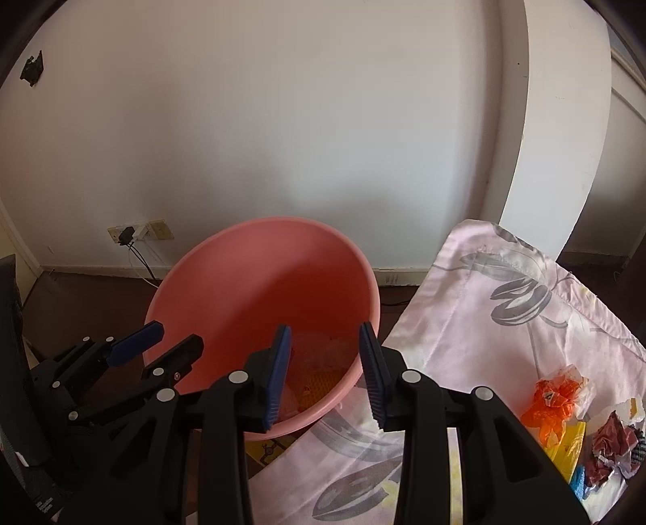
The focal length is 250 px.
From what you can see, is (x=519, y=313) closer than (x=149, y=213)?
Yes

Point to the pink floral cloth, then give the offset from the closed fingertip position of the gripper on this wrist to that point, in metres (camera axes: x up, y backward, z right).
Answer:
(505, 323), offset (-0.018, -0.053, 0.167)

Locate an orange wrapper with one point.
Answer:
[553, 404]

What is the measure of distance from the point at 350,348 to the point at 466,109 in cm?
51.3

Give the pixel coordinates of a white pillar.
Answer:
(565, 121)

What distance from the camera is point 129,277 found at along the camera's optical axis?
1.06 meters

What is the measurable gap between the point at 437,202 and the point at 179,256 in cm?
92.6

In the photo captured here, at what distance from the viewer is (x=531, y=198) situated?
0.38 m

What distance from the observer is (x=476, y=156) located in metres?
0.45

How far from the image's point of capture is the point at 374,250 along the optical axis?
0.72 m

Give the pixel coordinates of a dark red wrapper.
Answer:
(614, 444)

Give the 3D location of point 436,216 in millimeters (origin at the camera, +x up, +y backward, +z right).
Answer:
(129, -602, 296)

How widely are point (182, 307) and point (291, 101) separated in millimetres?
444

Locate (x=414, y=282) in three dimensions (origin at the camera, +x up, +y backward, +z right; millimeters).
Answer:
(-57, -800, 304)

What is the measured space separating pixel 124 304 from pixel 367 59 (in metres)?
1.38

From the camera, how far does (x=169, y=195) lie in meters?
0.65

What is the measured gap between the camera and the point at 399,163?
1.681 feet

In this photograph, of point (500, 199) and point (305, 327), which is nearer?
point (305, 327)

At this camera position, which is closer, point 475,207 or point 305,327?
point 305,327

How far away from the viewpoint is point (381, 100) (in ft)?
1.35

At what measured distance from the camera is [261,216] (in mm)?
681
